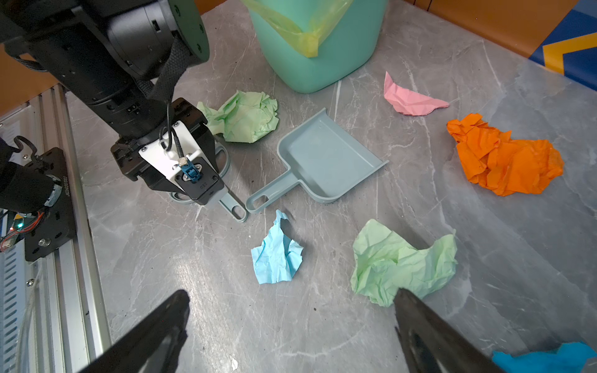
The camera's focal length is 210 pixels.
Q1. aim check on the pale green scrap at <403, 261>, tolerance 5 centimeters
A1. no

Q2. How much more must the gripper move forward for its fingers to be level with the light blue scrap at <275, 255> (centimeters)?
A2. 12.6

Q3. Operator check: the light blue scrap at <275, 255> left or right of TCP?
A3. left

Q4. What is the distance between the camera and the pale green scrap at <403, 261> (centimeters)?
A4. 20.8

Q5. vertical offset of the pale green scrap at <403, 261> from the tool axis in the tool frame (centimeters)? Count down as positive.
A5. 7.4

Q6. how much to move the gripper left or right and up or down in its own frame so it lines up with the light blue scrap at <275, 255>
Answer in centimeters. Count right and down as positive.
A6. [-1.6, 10.3]

